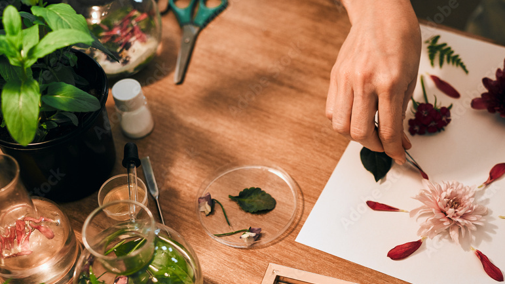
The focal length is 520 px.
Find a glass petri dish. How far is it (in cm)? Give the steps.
Location: (245, 218)
Edge pixels: (198, 213), (300, 196)
Apparent span = sqrt((300 - 198)**2 + (213 - 196)**2) = 103 px
Physical span ~ 9.1 cm
Distance = focal length * physical span / apparent span = 520 * 9.1 / 103 = 45.9 cm
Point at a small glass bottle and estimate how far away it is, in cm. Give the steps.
Location: (132, 108)
Edge pixels: (122, 79), (142, 136)
Apparent span = sqrt((142 - 122)**2 + (136 - 79)**2) = 60 px
Physical span ~ 5.4 cm
Distance = focal length * physical span / apparent span = 520 * 5.4 / 60 = 46.8 cm
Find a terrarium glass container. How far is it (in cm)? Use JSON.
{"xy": [136, 275], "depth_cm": 33.8}
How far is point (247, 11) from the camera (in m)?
0.59
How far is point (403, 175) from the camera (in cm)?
47.1
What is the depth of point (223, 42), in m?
0.57
